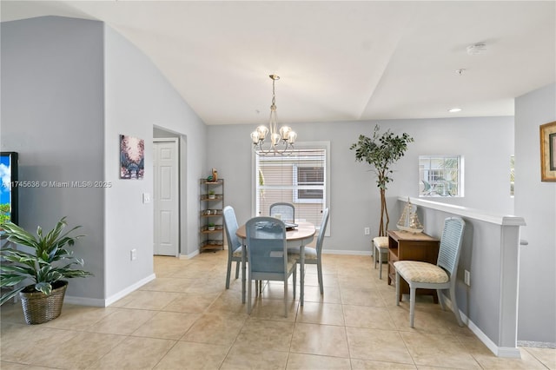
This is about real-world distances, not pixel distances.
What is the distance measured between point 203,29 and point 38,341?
10.3 ft

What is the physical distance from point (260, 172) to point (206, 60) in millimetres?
2363

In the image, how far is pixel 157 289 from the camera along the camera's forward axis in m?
3.30

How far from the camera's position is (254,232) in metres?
2.59

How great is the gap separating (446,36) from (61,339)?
409 centimetres

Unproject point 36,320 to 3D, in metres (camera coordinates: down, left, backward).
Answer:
(1.24, 2.19, -2.48)

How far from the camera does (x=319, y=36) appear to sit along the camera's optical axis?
2656mm

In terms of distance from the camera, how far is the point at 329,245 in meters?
4.98

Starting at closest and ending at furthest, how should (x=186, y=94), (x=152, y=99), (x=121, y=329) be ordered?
(x=121, y=329)
(x=152, y=99)
(x=186, y=94)

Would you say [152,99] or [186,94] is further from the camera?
[186,94]

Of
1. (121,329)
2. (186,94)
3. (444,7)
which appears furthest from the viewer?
(186,94)

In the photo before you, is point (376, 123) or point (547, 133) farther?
point (376, 123)

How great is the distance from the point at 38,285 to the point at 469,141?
19.9 feet

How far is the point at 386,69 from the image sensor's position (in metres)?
2.93

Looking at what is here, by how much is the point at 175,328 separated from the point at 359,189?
362 cm

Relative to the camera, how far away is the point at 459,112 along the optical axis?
14.3ft

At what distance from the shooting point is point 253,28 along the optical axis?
8.64 ft

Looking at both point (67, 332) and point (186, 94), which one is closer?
point (67, 332)

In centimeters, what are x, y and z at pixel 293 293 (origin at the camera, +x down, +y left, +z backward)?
(123, -17, -311)

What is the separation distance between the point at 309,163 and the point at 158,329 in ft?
11.7

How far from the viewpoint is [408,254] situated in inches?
117

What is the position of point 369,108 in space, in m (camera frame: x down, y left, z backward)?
(-1.17, -1.40, -4.16)

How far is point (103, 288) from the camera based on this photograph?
284 cm
